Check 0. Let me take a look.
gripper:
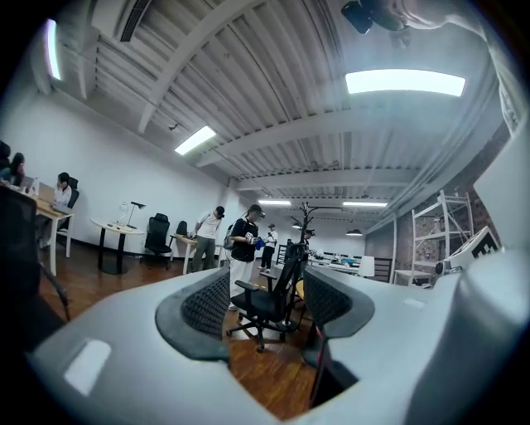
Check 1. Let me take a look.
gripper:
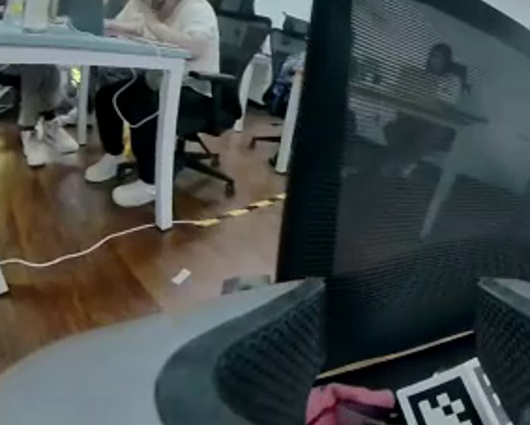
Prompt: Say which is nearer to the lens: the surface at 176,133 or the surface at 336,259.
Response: surface at 336,259

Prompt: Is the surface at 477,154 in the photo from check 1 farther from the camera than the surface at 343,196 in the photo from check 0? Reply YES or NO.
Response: NO

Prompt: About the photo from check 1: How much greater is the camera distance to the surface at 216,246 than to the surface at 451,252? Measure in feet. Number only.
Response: 3.3

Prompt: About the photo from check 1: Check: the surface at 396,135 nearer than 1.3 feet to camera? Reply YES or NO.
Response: YES

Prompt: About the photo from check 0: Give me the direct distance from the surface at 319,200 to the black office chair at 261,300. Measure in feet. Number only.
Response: 13.5

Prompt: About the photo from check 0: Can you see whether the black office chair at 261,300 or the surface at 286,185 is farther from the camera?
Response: surface at 286,185

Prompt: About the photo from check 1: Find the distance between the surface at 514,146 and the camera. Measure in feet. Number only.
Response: 0.8

